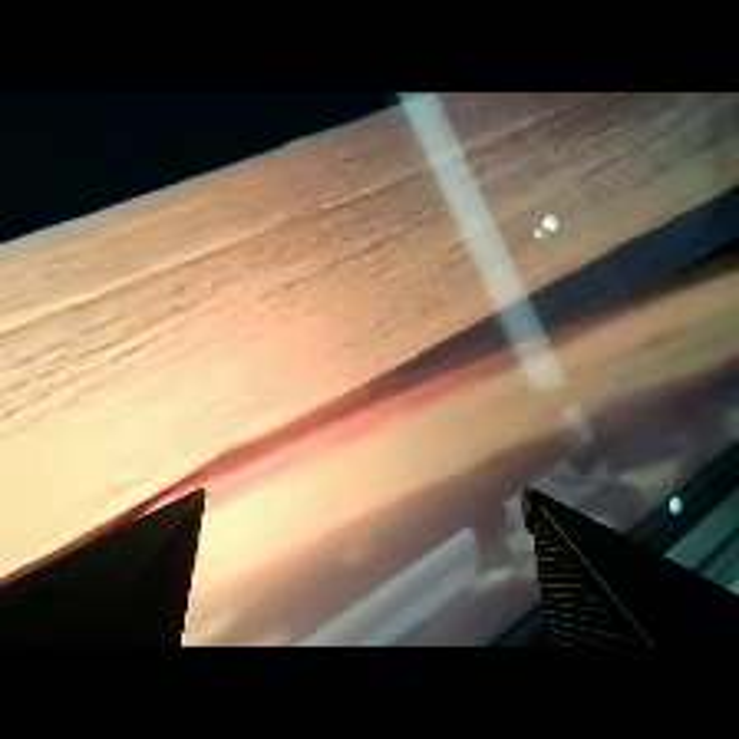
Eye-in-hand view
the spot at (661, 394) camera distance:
56.8 cm.
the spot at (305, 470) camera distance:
43.3 cm.
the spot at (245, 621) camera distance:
40.7 cm.
